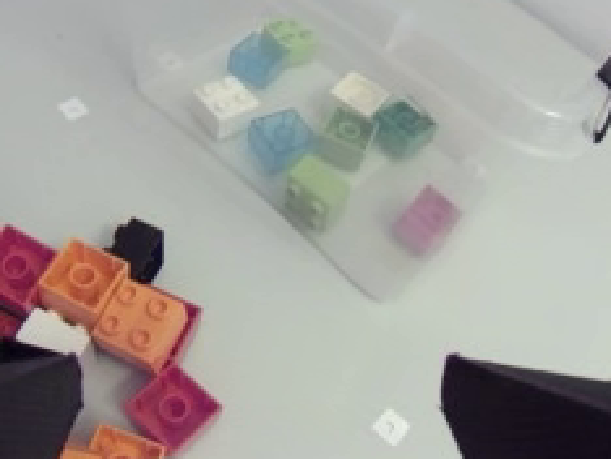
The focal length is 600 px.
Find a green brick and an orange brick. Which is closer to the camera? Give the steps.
Green brick: at (319, 191), depth ≈ 30.5 cm
Orange brick: at (79, 282), depth ≈ 26.8 cm
Depths: 26.8 < 30.5
Closer: orange brick
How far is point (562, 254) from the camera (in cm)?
37.4
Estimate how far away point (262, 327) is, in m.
0.31
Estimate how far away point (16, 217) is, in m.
0.33
